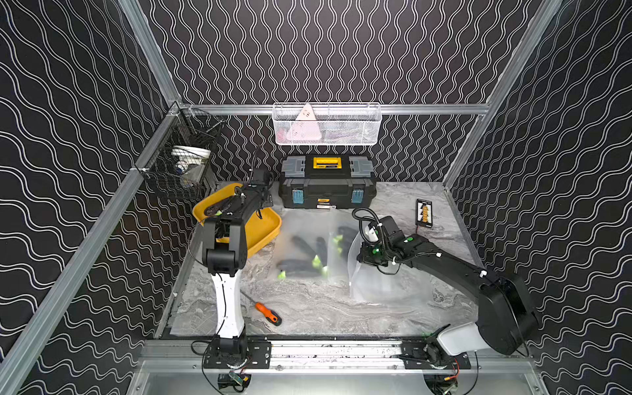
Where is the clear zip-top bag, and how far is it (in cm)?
(300, 252), 97.5 cm
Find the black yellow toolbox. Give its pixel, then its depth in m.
(319, 182), 0.999 m
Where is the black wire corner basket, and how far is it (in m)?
(179, 157), 0.907 m
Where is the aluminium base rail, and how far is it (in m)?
(163, 356), 0.768 m
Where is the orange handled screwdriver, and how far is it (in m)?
(273, 317), 0.804 m
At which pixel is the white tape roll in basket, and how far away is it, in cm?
(184, 155), 80.7 cm
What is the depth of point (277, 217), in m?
1.02
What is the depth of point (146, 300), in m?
0.79
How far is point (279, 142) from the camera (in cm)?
94.2
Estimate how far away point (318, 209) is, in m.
1.10
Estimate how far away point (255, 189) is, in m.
0.77
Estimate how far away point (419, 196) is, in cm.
118.1
